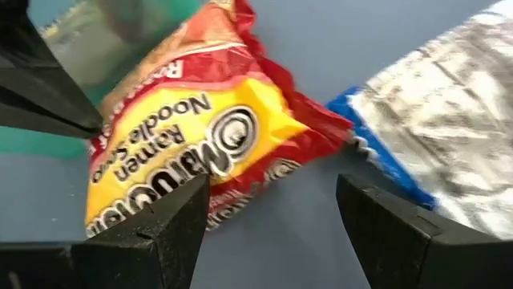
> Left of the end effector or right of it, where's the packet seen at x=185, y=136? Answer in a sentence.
Measured against the claw, the packet lies left.
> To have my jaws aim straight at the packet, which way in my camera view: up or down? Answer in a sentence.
For the fingers to point right at the packet, the wrist-cam view says move up.
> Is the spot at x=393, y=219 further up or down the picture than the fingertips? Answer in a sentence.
The spot at x=393, y=219 is further down in the picture.
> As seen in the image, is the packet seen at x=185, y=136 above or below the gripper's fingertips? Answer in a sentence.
The packet seen at x=185, y=136 appears above the gripper's fingertips in the image.
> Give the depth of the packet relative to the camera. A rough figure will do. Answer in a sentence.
The packet lies at roughly 11 centimeters from the camera.
